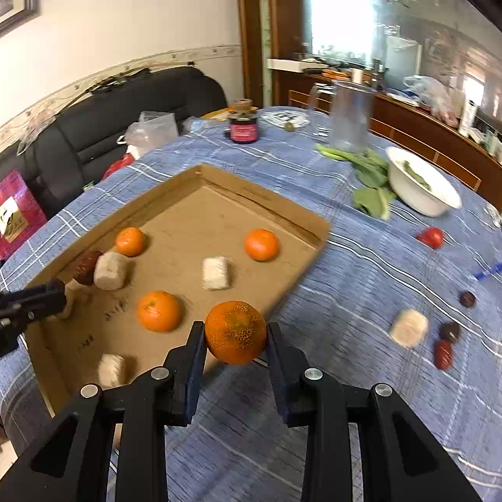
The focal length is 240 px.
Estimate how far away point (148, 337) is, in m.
0.197
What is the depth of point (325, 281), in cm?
22.3
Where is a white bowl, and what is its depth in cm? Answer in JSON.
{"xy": [430, 202], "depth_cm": 24.7}
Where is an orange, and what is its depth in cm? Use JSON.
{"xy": [235, 328], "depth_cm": 10.6}
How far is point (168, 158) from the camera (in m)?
0.385
